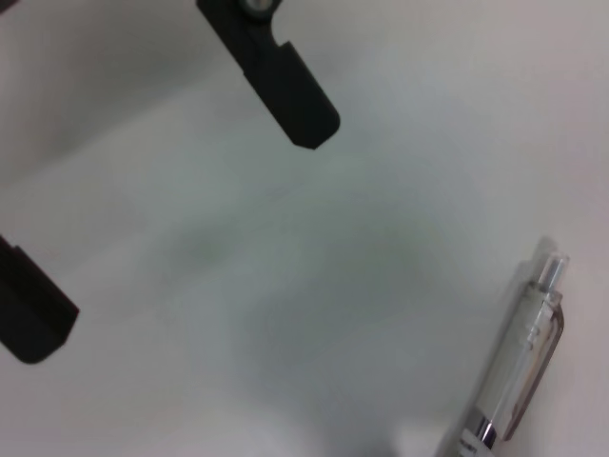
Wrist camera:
1. Can you tell if the spot at (x=286, y=20) is more than 30 centimetres away from the camera?
no
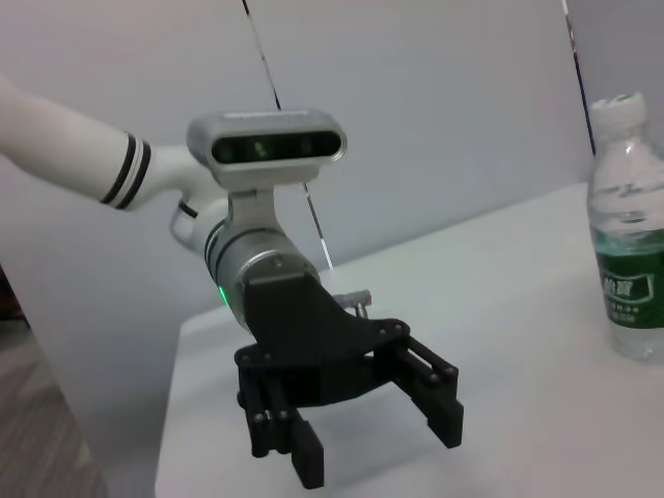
2. Can you tell if the spot at (x=536, y=153) is more than 200 centimetres away from the camera?
no
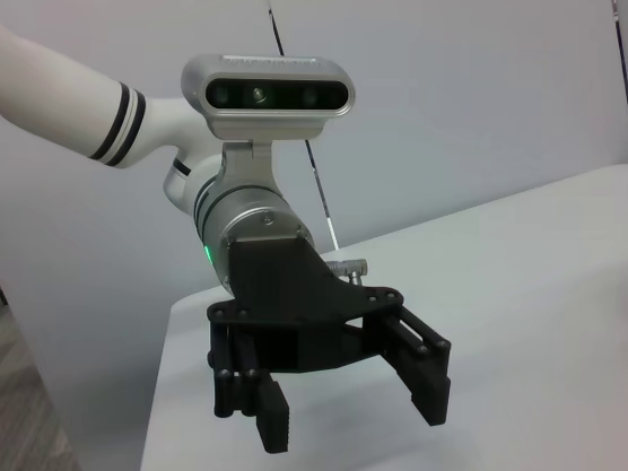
3. Can you tell if the spot at (x=308, y=384) is more than 90 centimetres away from the camera?
no
